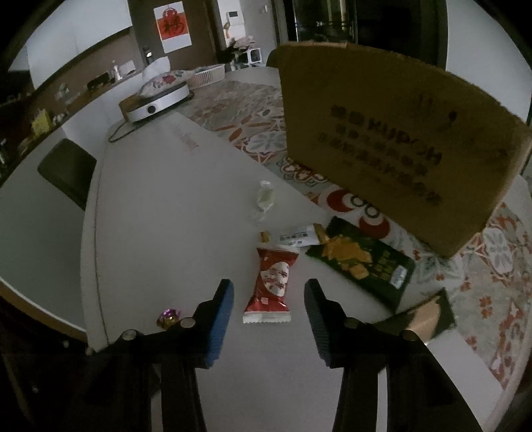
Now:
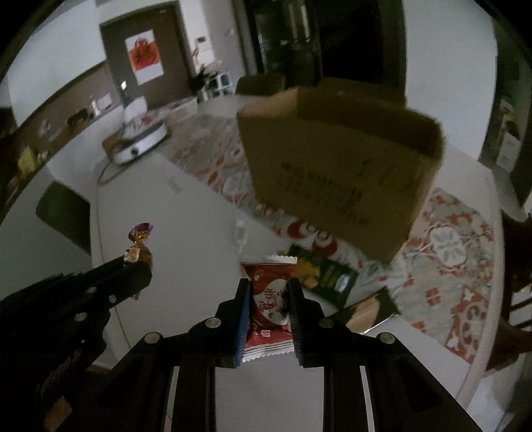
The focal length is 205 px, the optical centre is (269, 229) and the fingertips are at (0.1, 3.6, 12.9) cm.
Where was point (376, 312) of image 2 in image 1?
[436, 321]
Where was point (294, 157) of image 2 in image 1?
[353, 98]
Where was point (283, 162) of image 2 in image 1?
[336, 105]
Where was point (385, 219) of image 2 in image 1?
[463, 197]
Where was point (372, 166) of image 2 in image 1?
[461, 121]
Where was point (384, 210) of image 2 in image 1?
[465, 184]
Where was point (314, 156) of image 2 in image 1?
[383, 97]
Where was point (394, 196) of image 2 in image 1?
[478, 169]
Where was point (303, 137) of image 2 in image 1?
[372, 70]
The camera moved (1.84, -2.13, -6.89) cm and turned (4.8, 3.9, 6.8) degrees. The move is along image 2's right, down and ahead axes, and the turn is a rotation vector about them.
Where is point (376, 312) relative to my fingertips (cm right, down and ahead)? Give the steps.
Match in image 1: (436, 321)
Lens distortion: too large to triangulate
Estimated depth ≈ 17.8 cm
Right of the camera ≈ 11.1 cm
Down from the camera ≈ 8.6 cm
Offset = (right, down, depth) - fingertips = (11.1, 8.6, 17.8) - (0.1, 3.6, 12.9) = (11.0, 5.0, 4.9) cm
Is that point where the fingertips would close? no
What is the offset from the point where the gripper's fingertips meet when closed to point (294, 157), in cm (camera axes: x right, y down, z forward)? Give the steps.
Match in image 1: (353, 98)
Lens distortion: too large to triangulate
Estimated depth ≈ 20.9 cm
Right of the camera ≈ 2.7 cm
Down from the camera ≈ -7.6 cm
Offset = (right, down, depth) - fingertips = (2.7, -7.6, 20.9) - (0.1, 3.6, 12.9) = (2.6, -11.2, 8.0) cm
Is that point where the fingertips would close? no
